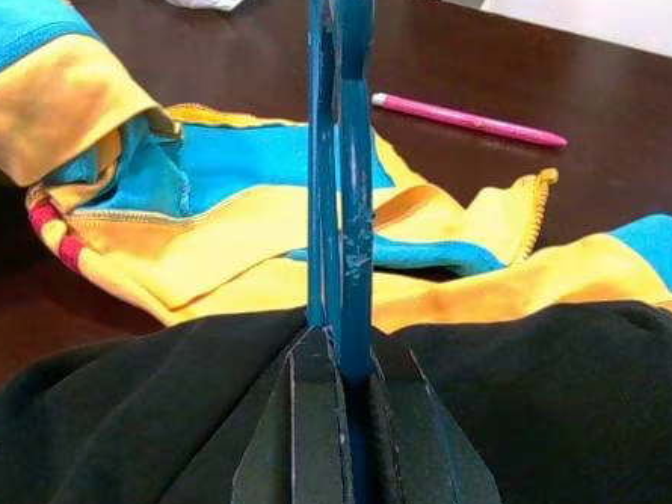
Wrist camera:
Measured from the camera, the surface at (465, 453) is 0.077 m away.
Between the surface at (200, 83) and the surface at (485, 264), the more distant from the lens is the surface at (200, 83).
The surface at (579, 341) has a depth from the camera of 0.172 m.
